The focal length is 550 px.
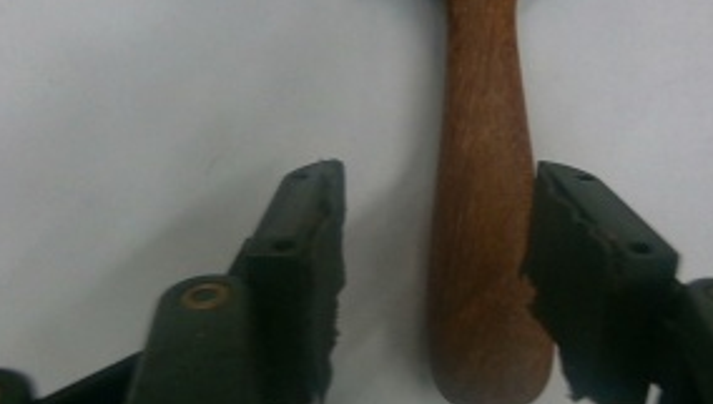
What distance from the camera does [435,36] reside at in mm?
143

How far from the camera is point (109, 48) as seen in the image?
0.473 feet

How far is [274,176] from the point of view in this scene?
14.3cm

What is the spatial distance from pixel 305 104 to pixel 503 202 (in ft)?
0.186

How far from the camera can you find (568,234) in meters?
0.083

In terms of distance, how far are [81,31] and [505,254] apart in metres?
0.122

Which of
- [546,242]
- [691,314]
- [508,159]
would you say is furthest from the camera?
[508,159]

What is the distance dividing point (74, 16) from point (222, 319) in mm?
114

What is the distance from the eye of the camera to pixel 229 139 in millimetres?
143

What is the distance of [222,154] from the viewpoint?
14.3 centimetres

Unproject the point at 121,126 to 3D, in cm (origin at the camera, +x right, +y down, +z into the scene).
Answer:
(-6.0, -2.0, 14.4)

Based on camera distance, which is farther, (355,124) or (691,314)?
(355,124)

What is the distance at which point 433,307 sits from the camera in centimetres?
13.0

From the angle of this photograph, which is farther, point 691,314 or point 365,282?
point 365,282

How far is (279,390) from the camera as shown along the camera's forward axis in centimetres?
8.0

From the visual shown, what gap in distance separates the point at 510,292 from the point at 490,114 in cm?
4.1

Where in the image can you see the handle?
[483,199]

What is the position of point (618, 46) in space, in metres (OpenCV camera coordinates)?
(0.071, -0.042, 0.142)
